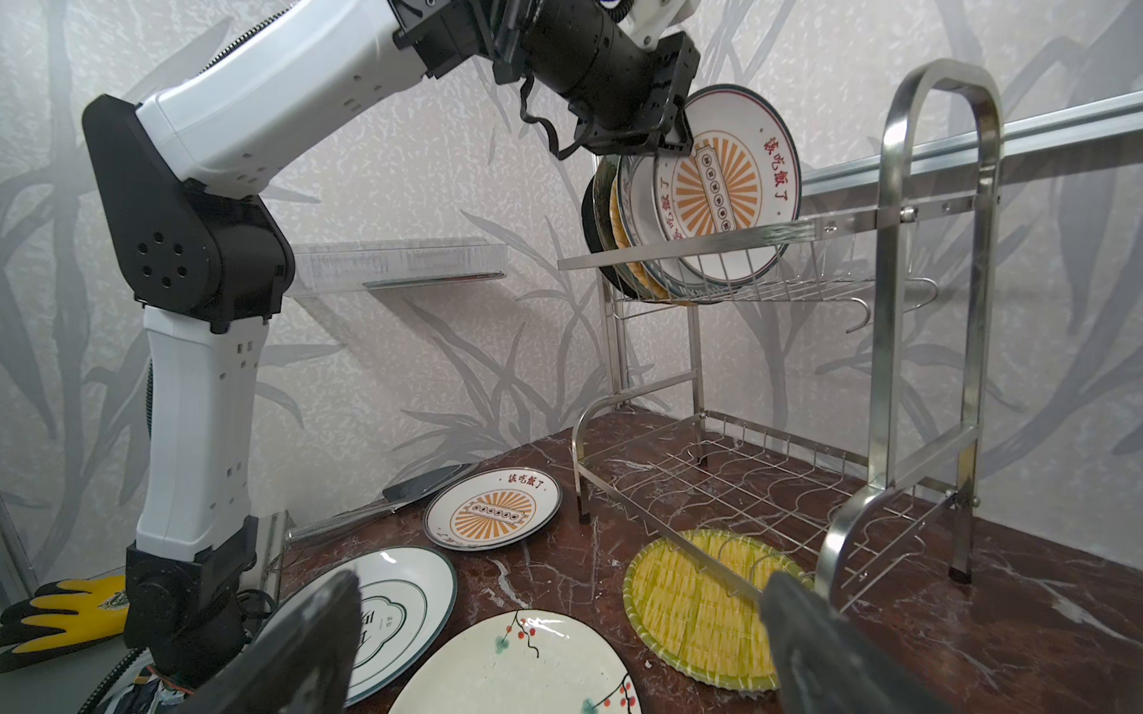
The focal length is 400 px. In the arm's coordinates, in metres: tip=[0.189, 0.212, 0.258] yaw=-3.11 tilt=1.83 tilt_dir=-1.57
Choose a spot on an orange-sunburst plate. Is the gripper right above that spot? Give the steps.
Orange-sunburst plate: pixel (724, 185)
Where the gripper would land: below the image
Offset right in the image ≈ 0.194 m
Offset up in the image ≈ 0.357 m
Image right, in the arm's axes = (cos(yaw), sin(yaw)) = (cos(-3.11), sin(-3.11)) = (-1.000, -0.032)
Image up, in the arm's axes = (-sin(yaw), cos(yaw)) = (0.032, -1.000)
Move = offset right × image right + offset up × image up = 0.194 × (-1.000, -0.032) + 0.357 × (0.032, -1.000) = (-0.183, -0.363) m
Target = tip + move = (0.189, 0.212) + (-0.183, -0.363) = (0.006, -0.151) m
Distance to move = √((-0.183)² + (-0.363)²) = 0.407 m
Lined up (within 0.02 m)? 0.407 ≥ 0.02, so no
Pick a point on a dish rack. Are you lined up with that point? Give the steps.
Dish rack: pixel (887, 274)
Where the gripper would land: below the image
Offset right in the image ≈ 0.220 m
Offset up in the image ≈ 0.176 m
Image right, in the arm's axes = (cos(yaw), sin(yaw)) = (cos(-3.11), sin(-3.11)) = (-1.000, -0.032)
Image up, in the arm's axes = (-sin(yaw), cos(yaw)) = (0.032, -1.000)
Move = offset right × image right + offset up × image up = 0.220 × (-1.000, -0.032) + 0.176 × (0.032, -1.000) = (-0.214, -0.183) m
Target = tip + move = (0.189, 0.212) + (-0.214, -0.183) = (-0.025, 0.029) m
Distance to move = √((-0.214)² + (-0.183)²) = 0.282 m
Lined up (within 0.02 m)? 0.282 ≥ 0.02, so no
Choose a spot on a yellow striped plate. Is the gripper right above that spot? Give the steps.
Yellow striped plate: pixel (698, 605)
Where the gripper would land: below the image
Offset right in the image ≈ 0.113 m
Offset up in the image ≈ 0.259 m
Image right, in the arm's axes = (cos(yaw), sin(yaw)) = (cos(-3.11), sin(-3.11)) = (-1.000, -0.032)
Image up, in the arm's axes = (-sin(yaw), cos(yaw)) = (0.032, -1.000)
Move = offset right × image right + offset up × image up = 0.113 × (-1.000, -0.032) + 0.259 × (0.032, -1.000) = (-0.105, -0.263) m
Target = tip + move = (0.189, 0.212) + (-0.105, -0.263) = (0.084, -0.051) m
Distance to move = √((-0.105)² + (-0.263)²) = 0.283 m
Lined up (within 0.02 m)? 0.283 ≥ 0.02, so no
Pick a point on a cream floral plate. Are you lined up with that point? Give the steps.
Cream floral plate: pixel (513, 667)
Where the gripper would land: below the image
Offset right in the image ≈ -0.066 m
Offset up in the image ≈ 0.220 m
Image right, in the arm's axes = (cos(yaw), sin(yaw)) = (cos(-3.11), sin(-3.11)) = (-1.000, -0.032)
Image up, in the arm's axes = (-sin(yaw), cos(yaw)) = (0.032, -1.000)
Move = offset right × image right + offset up × image up = -0.066 × (-1.000, -0.032) + 0.220 × (0.032, -1.000) = (0.073, -0.218) m
Target = tip + move = (0.189, 0.212) + (0.073, -0.218) = (0.262, -0.006) m
Distance to move = √(0.073² + (-0.218)²) = 0.230 m
Lined up (within 0.02 m)? 0.230 ≥ 0.02, so no
